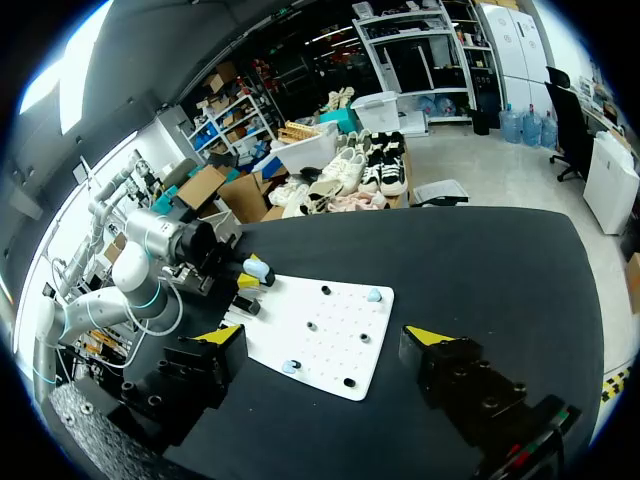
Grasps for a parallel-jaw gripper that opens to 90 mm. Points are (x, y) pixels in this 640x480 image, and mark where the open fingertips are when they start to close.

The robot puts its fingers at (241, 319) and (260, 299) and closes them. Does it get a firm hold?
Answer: Yes

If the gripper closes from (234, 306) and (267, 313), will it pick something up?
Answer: Yes

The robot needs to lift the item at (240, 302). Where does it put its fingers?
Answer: [[235, 309], [267, 309]]

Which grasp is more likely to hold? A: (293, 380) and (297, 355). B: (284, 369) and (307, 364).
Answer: A

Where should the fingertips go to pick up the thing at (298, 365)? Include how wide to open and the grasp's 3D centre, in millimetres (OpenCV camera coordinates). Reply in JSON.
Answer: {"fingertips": [[288, 380], [293, 353]], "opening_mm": 39, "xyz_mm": [-45, 158, 253]}

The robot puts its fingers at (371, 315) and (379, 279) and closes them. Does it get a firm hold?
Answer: Yes

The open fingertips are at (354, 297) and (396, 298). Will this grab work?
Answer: Yes

